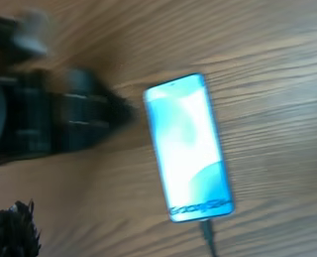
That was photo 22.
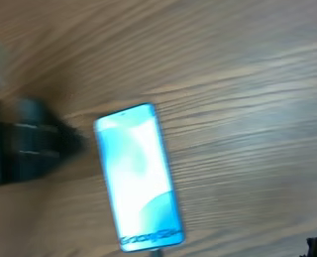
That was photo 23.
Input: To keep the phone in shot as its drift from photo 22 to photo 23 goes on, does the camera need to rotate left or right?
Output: left
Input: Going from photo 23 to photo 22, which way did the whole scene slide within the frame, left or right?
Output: right
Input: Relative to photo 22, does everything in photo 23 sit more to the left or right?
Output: left
